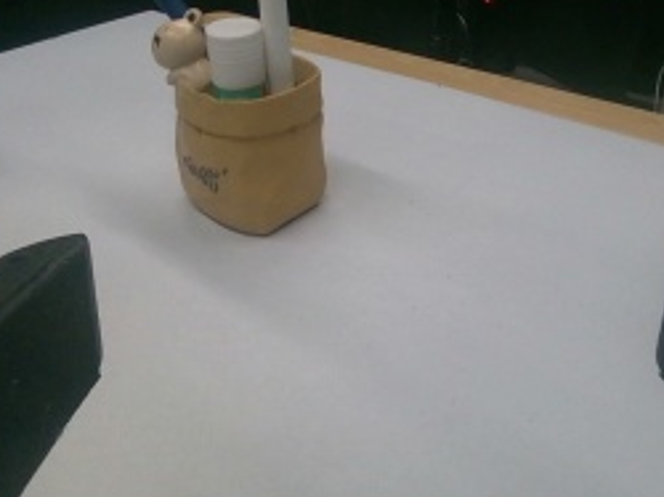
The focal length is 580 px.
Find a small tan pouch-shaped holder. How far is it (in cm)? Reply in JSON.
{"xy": [248, 142], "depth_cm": 27.4}
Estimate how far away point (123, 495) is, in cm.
18.9
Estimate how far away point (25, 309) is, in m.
0.062
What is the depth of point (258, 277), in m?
0.279
